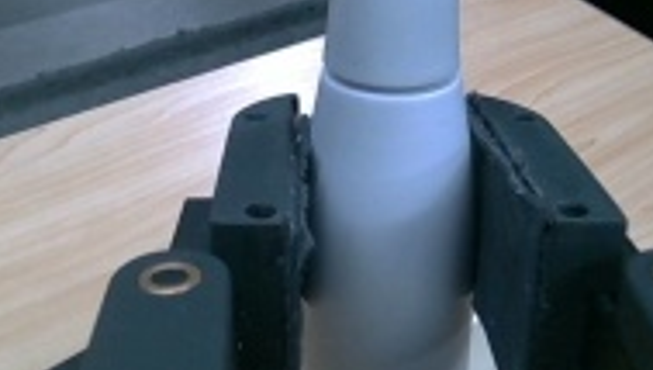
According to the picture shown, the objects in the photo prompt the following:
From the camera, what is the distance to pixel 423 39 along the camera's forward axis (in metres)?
0.087

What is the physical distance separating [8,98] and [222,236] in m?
1.393

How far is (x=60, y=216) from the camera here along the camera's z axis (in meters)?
0.394

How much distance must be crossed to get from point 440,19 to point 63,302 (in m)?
0.311

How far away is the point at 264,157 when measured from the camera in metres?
0.088

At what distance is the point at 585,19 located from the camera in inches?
23.35

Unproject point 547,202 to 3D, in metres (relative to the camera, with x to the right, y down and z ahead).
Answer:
(0.023, 0.002, 0.080)

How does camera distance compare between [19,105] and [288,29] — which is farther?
[288,29]

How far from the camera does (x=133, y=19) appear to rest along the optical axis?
5.083 ft

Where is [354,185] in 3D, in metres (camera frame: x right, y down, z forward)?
(0.003, 0.000, 0.092)

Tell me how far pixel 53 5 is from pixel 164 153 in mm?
1284

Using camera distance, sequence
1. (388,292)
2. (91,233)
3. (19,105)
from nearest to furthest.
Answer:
(388,292) → (91,233) → (19,105)

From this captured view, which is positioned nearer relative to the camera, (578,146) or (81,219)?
(81,219)

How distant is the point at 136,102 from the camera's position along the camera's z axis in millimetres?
468

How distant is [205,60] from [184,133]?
1.106 metres

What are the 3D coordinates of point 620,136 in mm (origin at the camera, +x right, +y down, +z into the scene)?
(189, -32, 488)

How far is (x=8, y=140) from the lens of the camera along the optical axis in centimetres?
43.1

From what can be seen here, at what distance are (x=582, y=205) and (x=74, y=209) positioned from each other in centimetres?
35.7

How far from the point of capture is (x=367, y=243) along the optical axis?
0.308ft

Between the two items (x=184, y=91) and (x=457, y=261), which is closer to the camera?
(x=457, y=261)

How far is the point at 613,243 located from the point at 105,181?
0.371 meters

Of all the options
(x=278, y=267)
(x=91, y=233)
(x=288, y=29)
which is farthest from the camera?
(x=288, y=29)

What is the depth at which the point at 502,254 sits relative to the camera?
8.9cm
